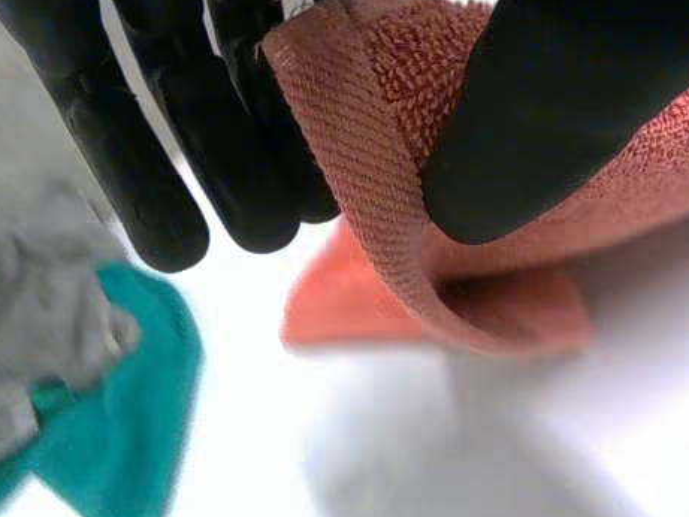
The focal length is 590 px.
closer to viewer the surface at x=658, y=330 vs the surface at x=124, y=351 ... surface at x=658, y=330
dist the surface at x=658, y=330 to the surface at x=124, y=351 (cm) ... 33.6
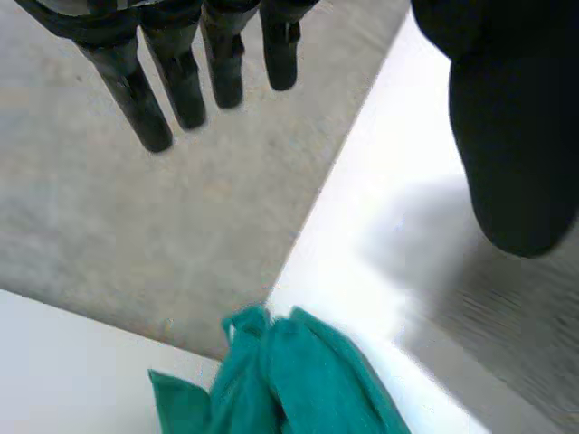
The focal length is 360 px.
closer to viewer the surface at x=412, y=390 vs the surface at x=261, y=397 ... surface at x=412, y=390
dist the surface at x=412, y=390 to the surface at x=22, y=51 (cm) ... 58.7
